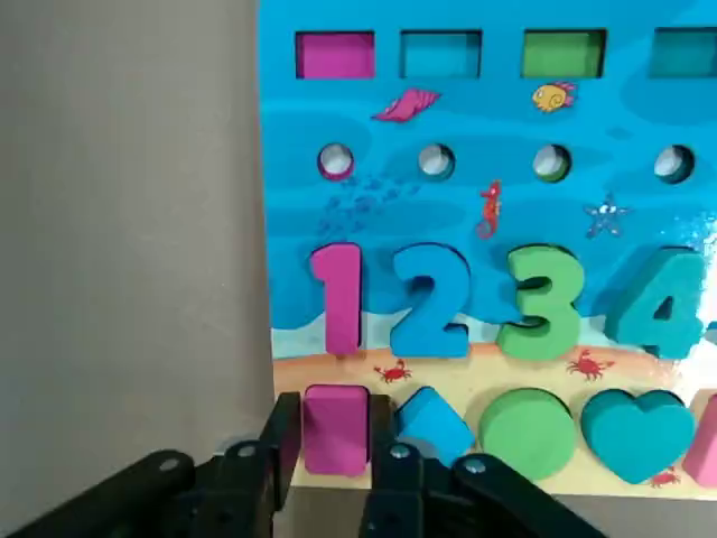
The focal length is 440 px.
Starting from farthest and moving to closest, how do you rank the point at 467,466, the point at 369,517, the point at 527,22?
the point at 527,22 > the point at 467,466 > the point at 369,517

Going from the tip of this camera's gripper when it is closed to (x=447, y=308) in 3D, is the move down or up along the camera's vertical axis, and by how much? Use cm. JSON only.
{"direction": "up", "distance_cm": 3.9}

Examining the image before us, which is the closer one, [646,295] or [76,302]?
[646,295]

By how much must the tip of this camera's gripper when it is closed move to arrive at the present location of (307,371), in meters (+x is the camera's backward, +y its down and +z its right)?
(-0.004, -0.015, -0.011)

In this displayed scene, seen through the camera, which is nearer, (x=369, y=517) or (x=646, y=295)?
(x=369, y=517)

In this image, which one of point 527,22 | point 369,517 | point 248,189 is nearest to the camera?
point 369,517

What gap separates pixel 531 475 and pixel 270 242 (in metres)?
0.127

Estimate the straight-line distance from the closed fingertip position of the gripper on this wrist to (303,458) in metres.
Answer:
0.024

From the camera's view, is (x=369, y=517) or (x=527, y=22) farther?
(x=527, y=22)

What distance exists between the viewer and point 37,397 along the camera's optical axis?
17.6 centimetres

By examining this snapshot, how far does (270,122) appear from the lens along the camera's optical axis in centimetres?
14.1

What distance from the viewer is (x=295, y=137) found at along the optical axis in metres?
0.141

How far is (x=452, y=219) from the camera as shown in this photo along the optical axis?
0.144 metres

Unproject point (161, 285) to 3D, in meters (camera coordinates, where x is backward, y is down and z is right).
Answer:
(-0.162, 0.004, -0.074)

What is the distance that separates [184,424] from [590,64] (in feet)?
0.641

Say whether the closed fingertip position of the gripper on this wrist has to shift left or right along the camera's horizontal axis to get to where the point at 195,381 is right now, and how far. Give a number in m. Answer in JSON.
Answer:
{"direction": "left", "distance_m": 0.057}

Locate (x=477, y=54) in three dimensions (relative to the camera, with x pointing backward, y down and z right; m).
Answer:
(-0.135, -0.069, 0.037)

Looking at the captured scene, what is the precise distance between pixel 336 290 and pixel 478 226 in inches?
2.05

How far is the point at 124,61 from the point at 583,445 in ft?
0.695

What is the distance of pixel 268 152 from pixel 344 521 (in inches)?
5.97

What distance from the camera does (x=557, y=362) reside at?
154 mm

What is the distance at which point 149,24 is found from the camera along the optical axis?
141 millimetres

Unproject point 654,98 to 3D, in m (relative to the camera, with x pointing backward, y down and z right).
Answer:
(-0.133, -0.055, 0.091)

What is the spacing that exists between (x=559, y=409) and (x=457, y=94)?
0.113 meters

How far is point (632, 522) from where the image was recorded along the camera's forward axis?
0.574ft

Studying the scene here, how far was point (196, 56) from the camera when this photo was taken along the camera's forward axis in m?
0.143

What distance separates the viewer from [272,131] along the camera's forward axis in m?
0.141
